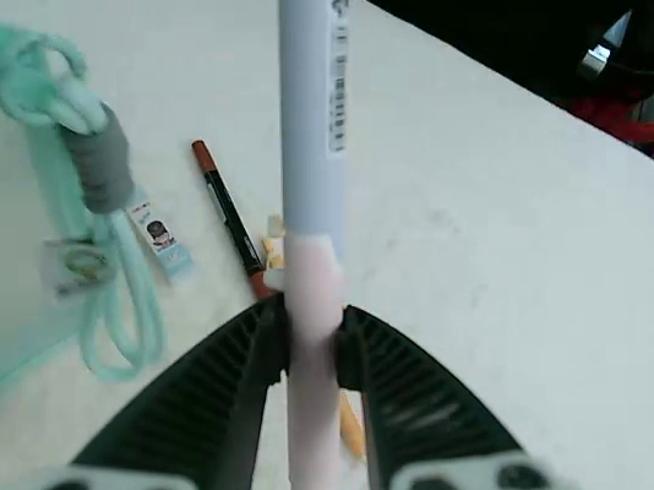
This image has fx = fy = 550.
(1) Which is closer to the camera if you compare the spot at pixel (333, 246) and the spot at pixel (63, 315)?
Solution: I'd say the spot at pixel (333, 246).
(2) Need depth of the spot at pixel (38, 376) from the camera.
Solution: The spot at pixel (38, 376) sits about 30.3 cm away.
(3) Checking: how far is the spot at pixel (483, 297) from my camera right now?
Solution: That's 38.5 cm.
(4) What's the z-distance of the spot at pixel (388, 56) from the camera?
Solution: 45.4 cm from the camera.
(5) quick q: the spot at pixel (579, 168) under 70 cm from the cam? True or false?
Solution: True.
